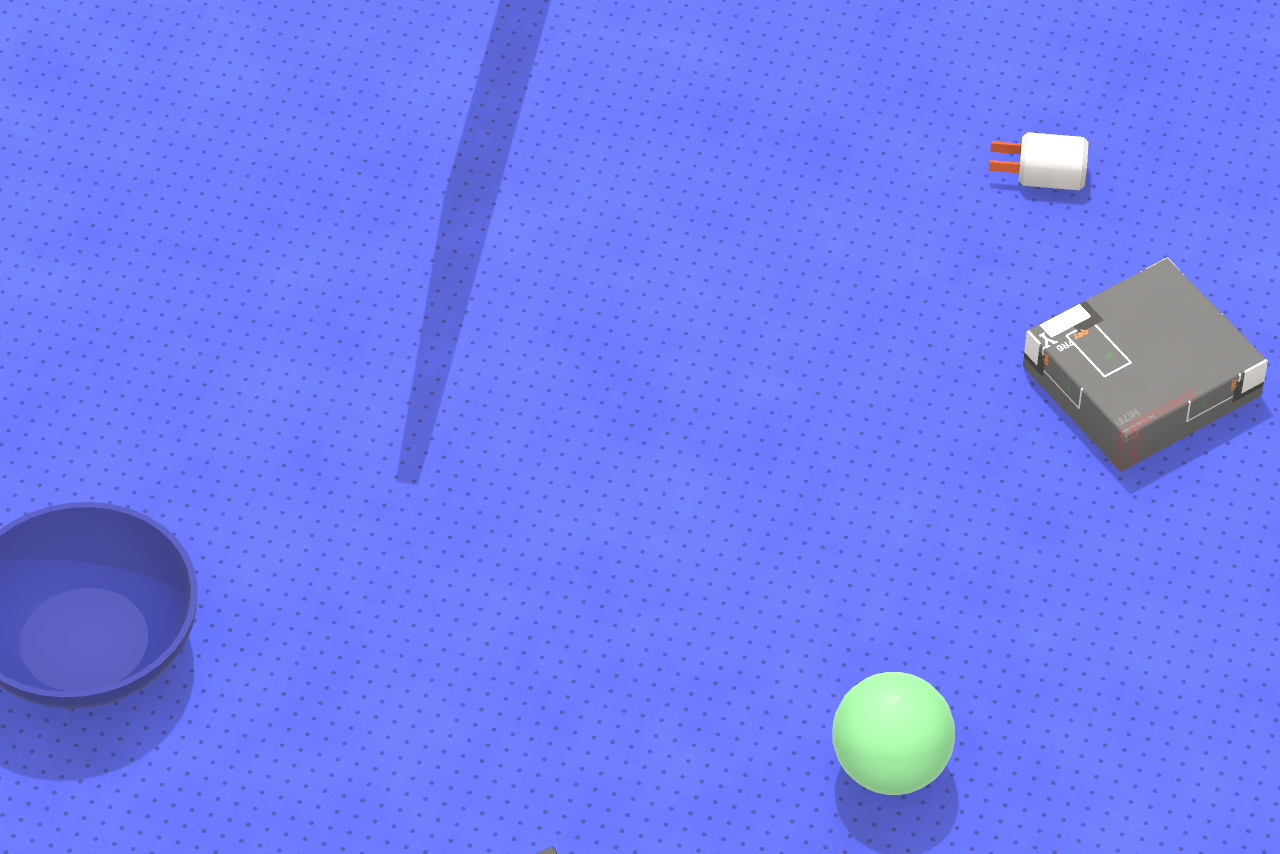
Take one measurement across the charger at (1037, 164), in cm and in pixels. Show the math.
Physical size ≈ 2.6 cm
Opposite edges: (1036, 186), (1040, 133)
Size in pixels = √((1040 − 1036)² + (186 − 133)²) = 53 px
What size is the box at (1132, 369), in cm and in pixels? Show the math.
Physical size ≈ 8.9 cm
Opposite edges: (1062, 408), (1226, 318)
Size in pixels = √((1226 − 1062)² + (408 − 318)²) = 187 px
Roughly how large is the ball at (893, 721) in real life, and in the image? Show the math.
Physical size ≈ 5.3 cm
Opposite edges: (893, 672), (893, 794)
Size in pixels = 794 − 672 = 122 px
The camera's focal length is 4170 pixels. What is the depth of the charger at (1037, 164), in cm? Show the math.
Distance = focal length × physical size / size in pixels = 4170 × 2.6 / 53 = 204.6 cm
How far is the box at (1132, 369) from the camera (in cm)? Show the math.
Distance = focal length × physical size / size in pixels = 4170 × 8.9 / 187 = 198.5 cm
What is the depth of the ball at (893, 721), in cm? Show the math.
Distance = focal length × physical size / size in pixels = 4170 × 5.3 / 122 = 181.2 cm
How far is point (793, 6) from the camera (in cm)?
214.1
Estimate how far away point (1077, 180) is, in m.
2.05
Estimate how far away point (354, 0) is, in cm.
214.3
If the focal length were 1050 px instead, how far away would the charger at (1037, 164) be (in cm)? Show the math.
Distance = focal length × physical size / size in pixels = 1050 × 2.6 / 53 = 51.5 cm
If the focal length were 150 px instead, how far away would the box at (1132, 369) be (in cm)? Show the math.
Distance = focal length × physical size / size in pixels = 150 × 8.9 / 187 = 7.1 cm
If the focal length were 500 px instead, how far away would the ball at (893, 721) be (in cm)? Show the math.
Distance = focal length × physical size / size in pixels = 500 × 5.3 / 122 = 21.7 cm
